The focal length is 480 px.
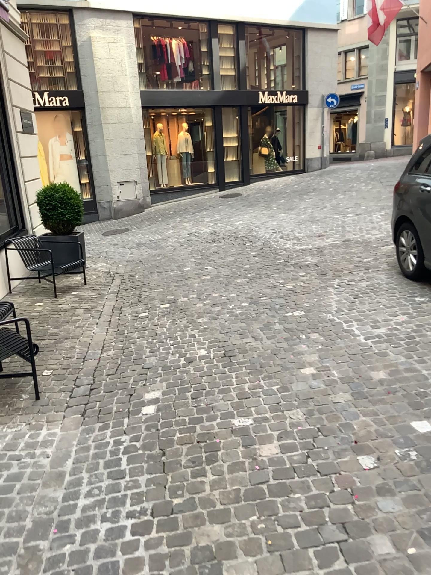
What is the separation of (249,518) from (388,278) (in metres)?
3.56

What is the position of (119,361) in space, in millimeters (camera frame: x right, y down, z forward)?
(-772, 650, 3855)

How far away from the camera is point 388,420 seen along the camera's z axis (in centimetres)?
257

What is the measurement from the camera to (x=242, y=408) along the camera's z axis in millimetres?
2893

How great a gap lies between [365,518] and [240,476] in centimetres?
60

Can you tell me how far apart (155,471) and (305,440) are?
2.60 ft

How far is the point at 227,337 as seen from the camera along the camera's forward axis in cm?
409

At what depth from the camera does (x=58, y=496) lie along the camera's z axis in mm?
2303

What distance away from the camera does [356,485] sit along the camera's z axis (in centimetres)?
213

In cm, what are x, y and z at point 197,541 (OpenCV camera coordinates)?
(-7, 105, 192)

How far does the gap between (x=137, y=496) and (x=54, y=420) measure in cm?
103

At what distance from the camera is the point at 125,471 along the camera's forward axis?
243 centimetres

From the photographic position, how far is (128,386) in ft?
11.2

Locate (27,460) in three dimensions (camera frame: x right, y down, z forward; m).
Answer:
(-1.03, 0.98, 2.62)

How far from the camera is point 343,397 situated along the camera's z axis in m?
2.87

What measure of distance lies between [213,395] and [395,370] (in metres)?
1.19

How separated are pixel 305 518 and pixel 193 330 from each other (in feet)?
8.26

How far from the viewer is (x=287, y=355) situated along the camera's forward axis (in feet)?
11.7
